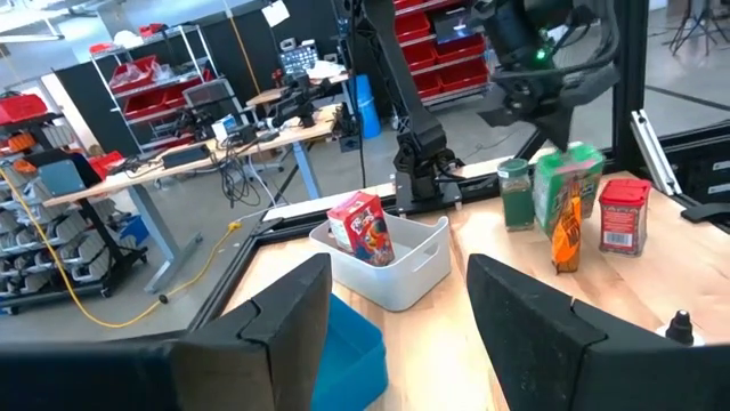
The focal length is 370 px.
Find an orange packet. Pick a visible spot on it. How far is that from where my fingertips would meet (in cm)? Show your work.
Where the fingertips would meet: pixel (402, 273), depth ≈ 11.0 cm
Orange packet: pixel (566, 234), depth ≈ 45.3 cm
Ahead = object depth − fingertip depth = 45.3 − 11.0 = 34.3 cm
Right of the fingertips ≈ 23.4 cm
Down from the fingertips ≈ 1.2 cm
Straight-line distance = √(ahead² + right² + down²) = √(34.3² + 23.4² + 1.2²) = 41.5 cm
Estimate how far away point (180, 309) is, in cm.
224.1
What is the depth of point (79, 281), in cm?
257.3
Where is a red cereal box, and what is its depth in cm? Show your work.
Location: (358, 227)
Edges: (335, 238), (384, 225)
Size in the image = √((384 − 335)² + (238 − 225)²) = 51 px
True size ≈ 7.4 cm
Depth = focal length × true size / size in the image = 370 × 7.4 / 51 = 53.7 cm
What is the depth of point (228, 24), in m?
4.096
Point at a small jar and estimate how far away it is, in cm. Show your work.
Location: (516, 184)
Edges: (511, 159), (521, 230)
Size in the image = √((521 − 511)² + (230 − 159)²) = 72 px
True size ≈ 11.4 cm
Depth = focal length × true size / size in the image = 370 × 11.4 / 72 = 58.6 cm
